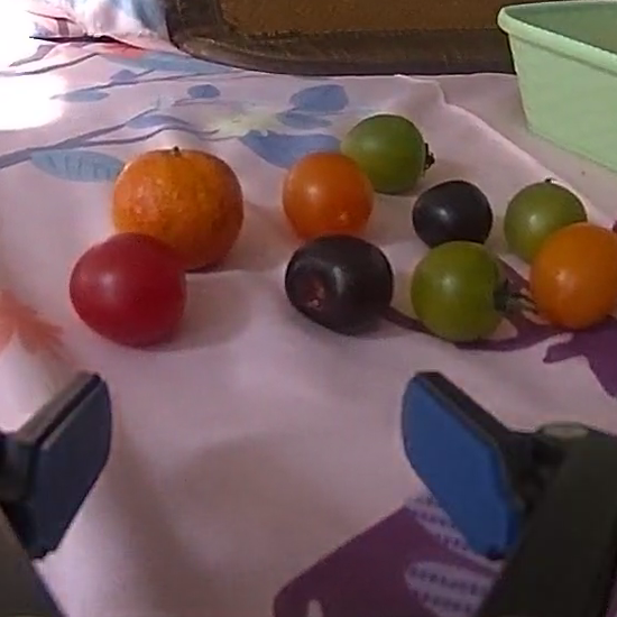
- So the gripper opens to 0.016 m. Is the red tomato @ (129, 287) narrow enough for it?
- No
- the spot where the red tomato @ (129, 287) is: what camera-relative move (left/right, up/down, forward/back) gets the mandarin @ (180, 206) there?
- Left by 0.010 m, down by 0.020 m and back by 0.029 m
